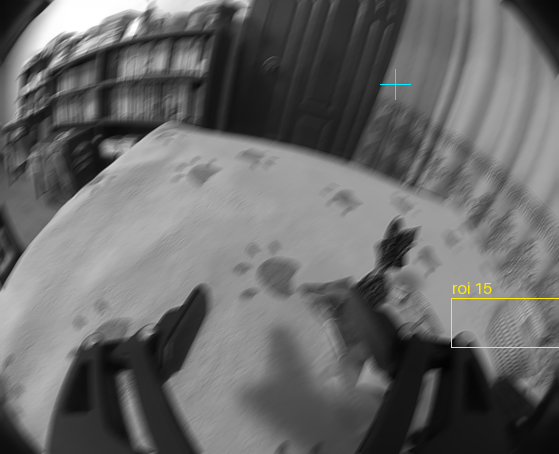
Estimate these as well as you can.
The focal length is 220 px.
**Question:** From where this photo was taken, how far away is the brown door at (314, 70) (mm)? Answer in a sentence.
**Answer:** The range from the camera to the brown door at (314, 70) is 931 millimeters.

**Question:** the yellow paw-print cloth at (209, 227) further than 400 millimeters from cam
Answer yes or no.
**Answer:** No

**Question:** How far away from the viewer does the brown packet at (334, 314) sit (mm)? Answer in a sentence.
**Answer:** Along the camera's viewing axis, the brown packet at (334, 314) is 156 millimeters out.

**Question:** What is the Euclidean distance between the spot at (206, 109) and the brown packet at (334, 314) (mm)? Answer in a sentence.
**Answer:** The estimated distance from the brown packet at (334, 314) to the spot at (206, 109) is 1105 millimeters.

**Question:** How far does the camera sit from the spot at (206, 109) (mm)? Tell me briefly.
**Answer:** The depth at the spot at (206, 109) is 927 millimeters.

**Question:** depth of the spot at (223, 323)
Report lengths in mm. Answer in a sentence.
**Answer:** From the viewpoint of this photo, the spot at (223, 323) is 154 millimeters away.

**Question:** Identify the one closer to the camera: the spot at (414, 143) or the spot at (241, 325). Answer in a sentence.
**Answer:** Of the spot at (241, 325) and the spot at (414, 143), the one nearer the lens is the spot at (241, 325).

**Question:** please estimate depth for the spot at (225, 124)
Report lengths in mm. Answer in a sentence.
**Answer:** From the viewpoint of this photo, the spot at (225, 124) is 1185 millimeters away.

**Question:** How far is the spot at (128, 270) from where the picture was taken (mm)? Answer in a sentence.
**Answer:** The distance between the lens and the spot at (128, 270) is 152 millimeters.

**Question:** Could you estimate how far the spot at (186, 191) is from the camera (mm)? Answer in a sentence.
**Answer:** The camera is separated from the spot at (186, 191) by 245 millimeters.

